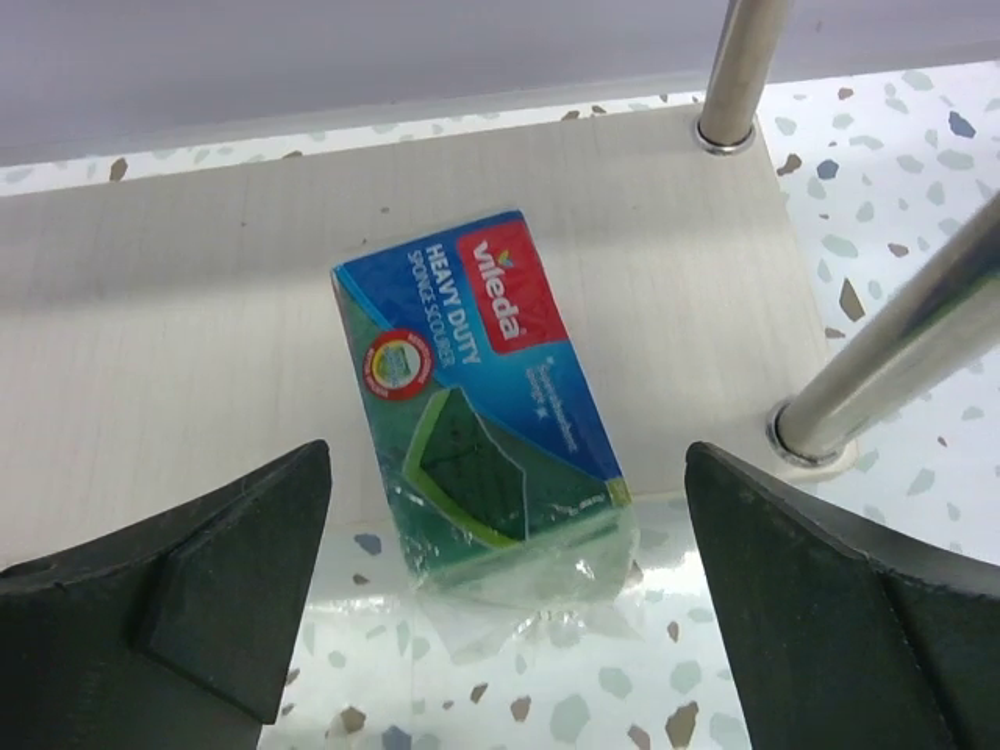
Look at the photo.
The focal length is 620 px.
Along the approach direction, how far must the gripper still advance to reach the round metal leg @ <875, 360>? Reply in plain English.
About 3.1 centimeters.
